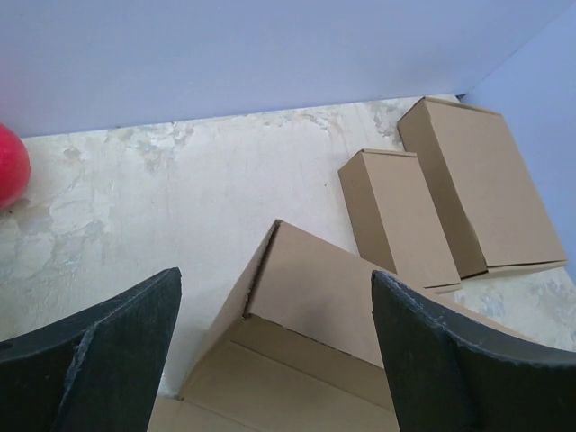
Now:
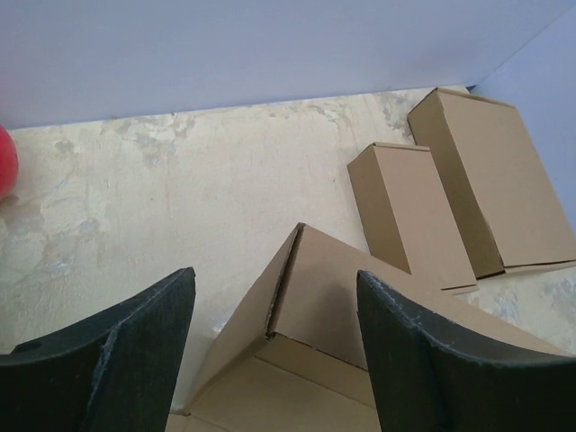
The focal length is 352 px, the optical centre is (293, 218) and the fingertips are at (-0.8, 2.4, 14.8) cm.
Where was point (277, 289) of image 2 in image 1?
[254, 277]
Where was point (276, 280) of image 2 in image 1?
[253, 269]
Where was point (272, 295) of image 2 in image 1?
[249, 282]
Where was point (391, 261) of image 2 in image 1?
[378, 261]
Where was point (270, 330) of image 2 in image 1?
[246, 312]
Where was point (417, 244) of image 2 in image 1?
[402, 245]
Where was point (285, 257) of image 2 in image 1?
[263, 250]
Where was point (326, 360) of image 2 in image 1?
[299, 340]
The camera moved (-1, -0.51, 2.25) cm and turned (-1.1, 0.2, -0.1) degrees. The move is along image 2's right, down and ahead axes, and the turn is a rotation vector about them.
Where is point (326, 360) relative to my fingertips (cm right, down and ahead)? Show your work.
Same point in image 1: (299, 340)
Lens distortion: small
Corrected for the turn = (299, 340) rotated by (1.1, -0.2, 0.1) degrees = (298, 332)
Parallax in x = 298 − 326 = -28 px
Pixels from centre = 298 − 293 = 5 px
Depth = (focal length × move right − pixels from centre × move ahead) / parallax = (352 × (-1) − 5 × 2.25) / (-28) = (-352 − 11.25) / (-28) = -363.25 / (-28) = 13.0 cm
Right of the camera = (x − centre x) × depth / focal length = (326 − 293) × 13.0 / 352 = 1.2 cm
Down from the camera = (y − centre y) × depth / focal length = (360 − 218) × 13.0 / 352 = 5.2 cm
Offset = (right, down, depth) − fingertips = (1.2, 5.2, 13.0) − (-0.8, 2.4, 14.8) = (2.0, 2.8, -1.8) cm
Is that point where the fingertips would close? maybe
